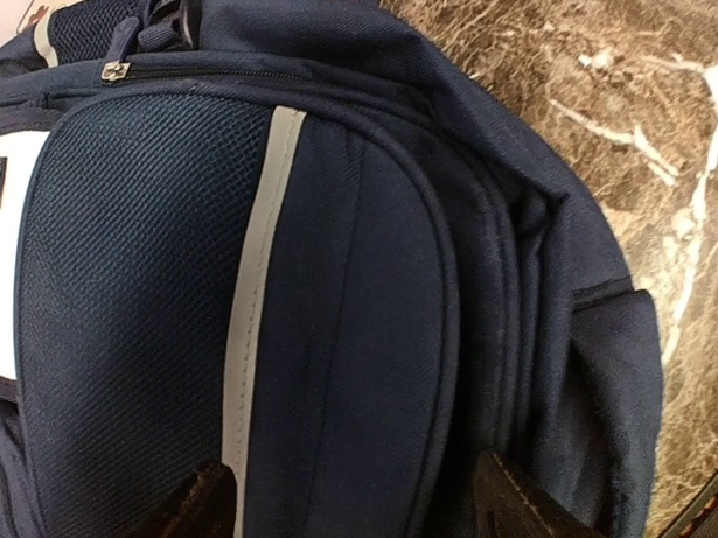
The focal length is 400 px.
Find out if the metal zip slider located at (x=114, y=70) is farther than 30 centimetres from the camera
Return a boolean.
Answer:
False
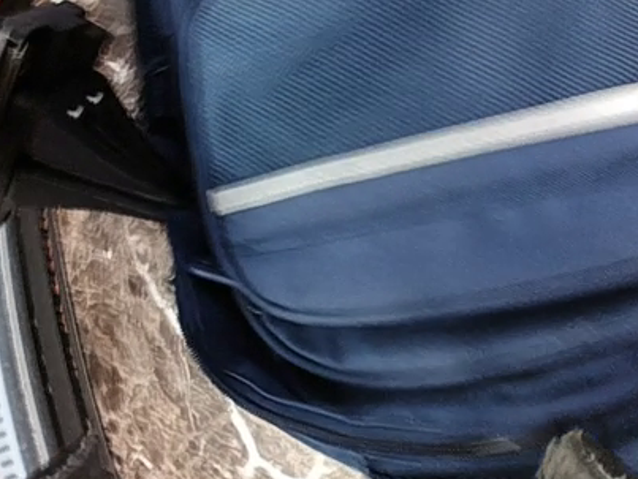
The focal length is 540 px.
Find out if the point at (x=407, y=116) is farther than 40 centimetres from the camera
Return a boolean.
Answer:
False
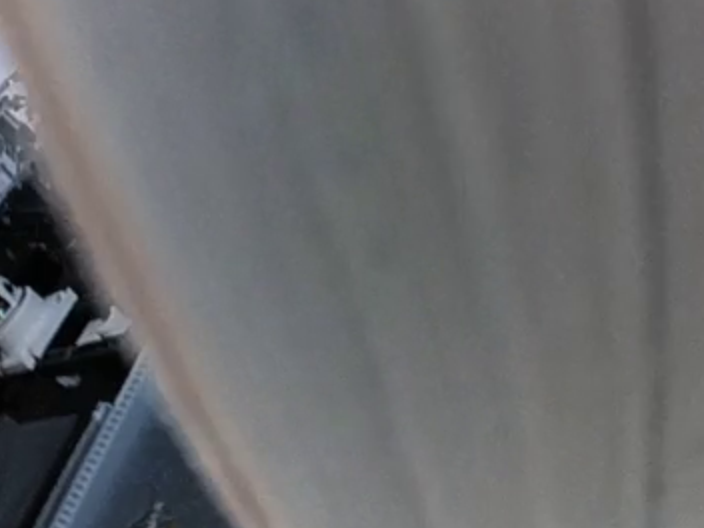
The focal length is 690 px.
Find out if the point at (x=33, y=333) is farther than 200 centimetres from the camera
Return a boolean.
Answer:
False
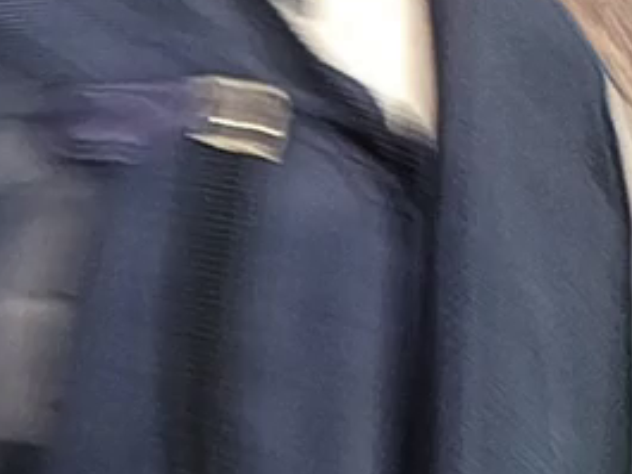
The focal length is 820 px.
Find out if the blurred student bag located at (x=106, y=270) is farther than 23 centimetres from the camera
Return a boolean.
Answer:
False
